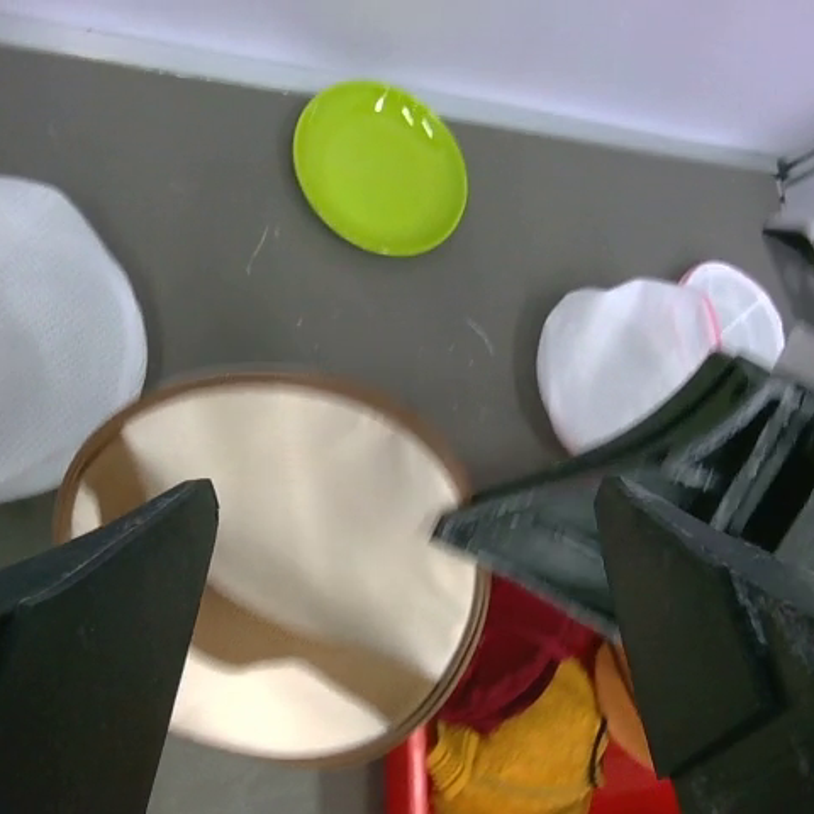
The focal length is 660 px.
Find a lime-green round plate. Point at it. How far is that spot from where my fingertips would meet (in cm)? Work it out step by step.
Where the fingertips would meet: pixel (402, 493), depth ≈ 14.9 cm
Lime-green round plate: pixel (379, 167), depth ≈ 54.8 cm
Forward = object depth - fingertip depth = 54.8 - 14.9 = 39.9 cm
Right of the fingertips ≈ -1.7 cm
Down from the fingertips ≈ -21.9 cm
Straight-line distance = √(forward² + right² + down²) = √(39.9² + (-1.7)² + (-21.9)²) = 45.5 cm
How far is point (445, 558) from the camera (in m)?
0.24
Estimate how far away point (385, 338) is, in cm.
53.0
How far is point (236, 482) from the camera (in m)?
0.23
